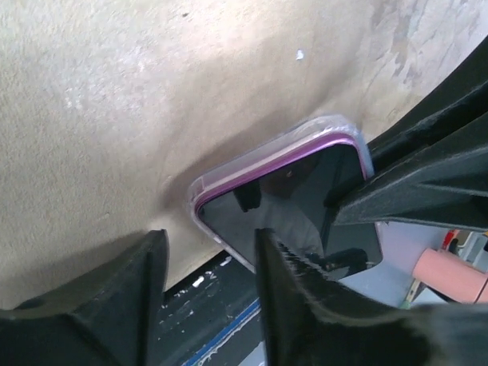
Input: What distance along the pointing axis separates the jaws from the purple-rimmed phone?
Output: About 0.4 inches
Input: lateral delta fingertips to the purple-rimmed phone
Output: 0.9 inches to the right
